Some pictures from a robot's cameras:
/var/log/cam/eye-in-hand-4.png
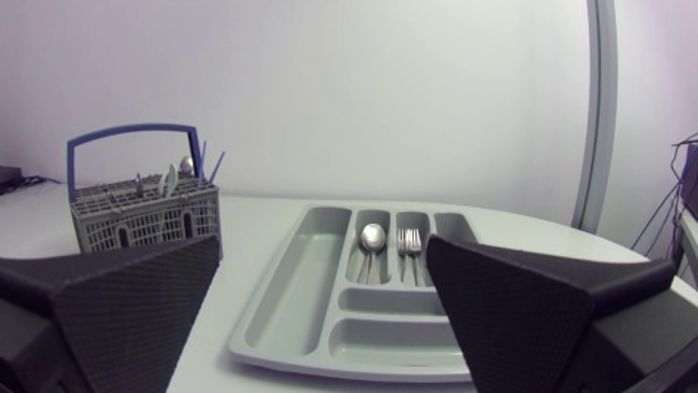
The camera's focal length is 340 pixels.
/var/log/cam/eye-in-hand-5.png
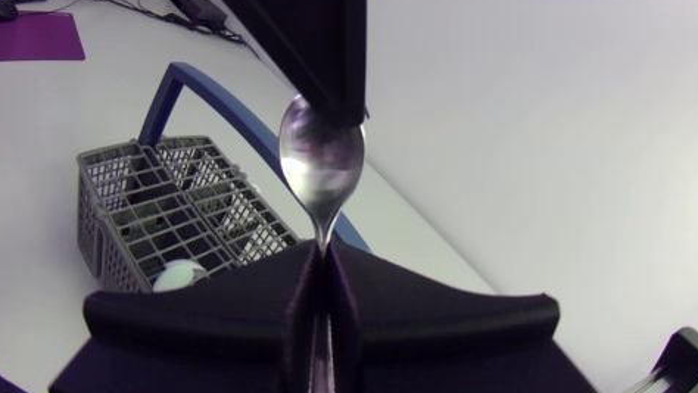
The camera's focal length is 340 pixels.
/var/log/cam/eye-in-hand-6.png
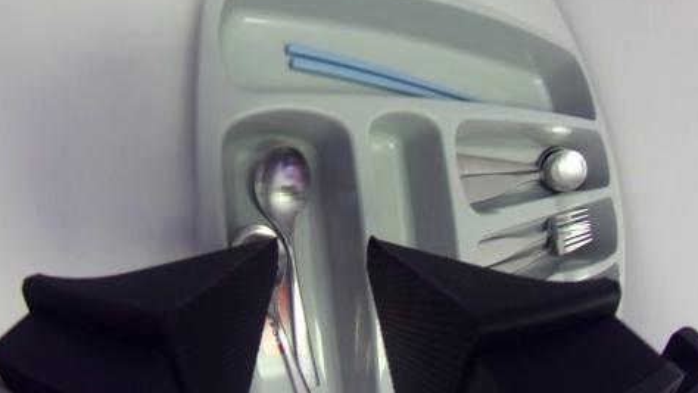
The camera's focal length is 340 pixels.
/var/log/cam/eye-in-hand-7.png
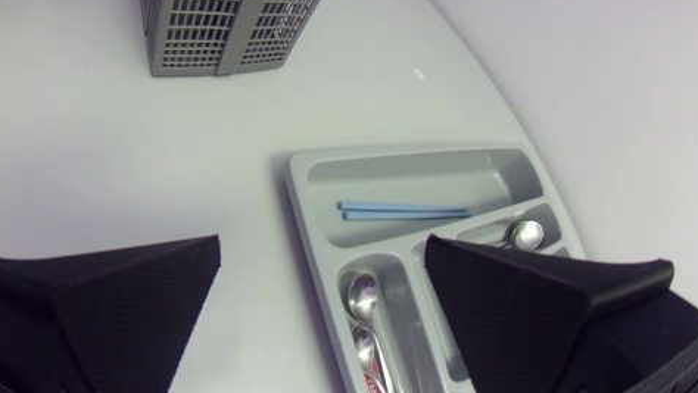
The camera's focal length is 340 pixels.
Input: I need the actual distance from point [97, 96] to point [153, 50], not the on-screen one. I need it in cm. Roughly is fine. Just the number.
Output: 6
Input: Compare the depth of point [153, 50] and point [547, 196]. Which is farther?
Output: point [547, 196]
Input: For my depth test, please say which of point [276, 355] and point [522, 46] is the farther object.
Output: point [522, 46]
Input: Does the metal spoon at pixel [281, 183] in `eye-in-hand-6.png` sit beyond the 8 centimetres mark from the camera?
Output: yes
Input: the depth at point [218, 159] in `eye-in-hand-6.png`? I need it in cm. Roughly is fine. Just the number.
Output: 13
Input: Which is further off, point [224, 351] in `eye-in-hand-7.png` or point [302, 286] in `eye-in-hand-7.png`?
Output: point [302, 286] in `eye-in-hand-7.png`
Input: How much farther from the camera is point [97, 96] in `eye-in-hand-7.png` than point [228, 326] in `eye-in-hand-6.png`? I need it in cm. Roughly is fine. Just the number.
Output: 13
